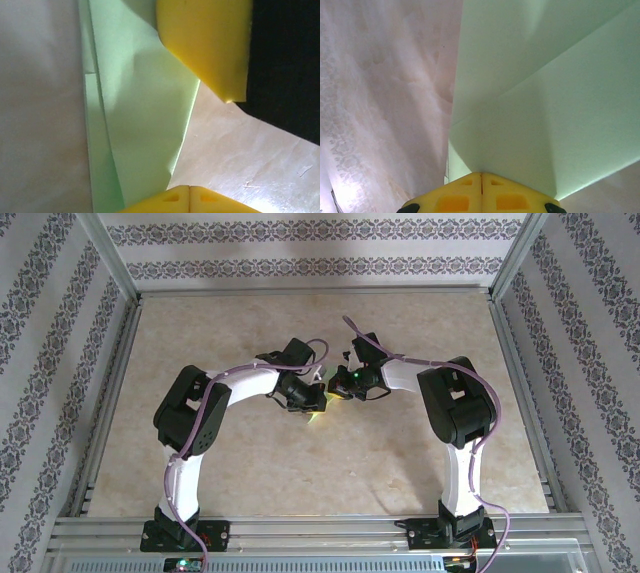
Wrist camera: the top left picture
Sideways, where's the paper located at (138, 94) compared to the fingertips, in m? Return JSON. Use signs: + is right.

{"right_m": -0.017}

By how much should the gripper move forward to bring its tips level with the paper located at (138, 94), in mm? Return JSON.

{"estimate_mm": 7}

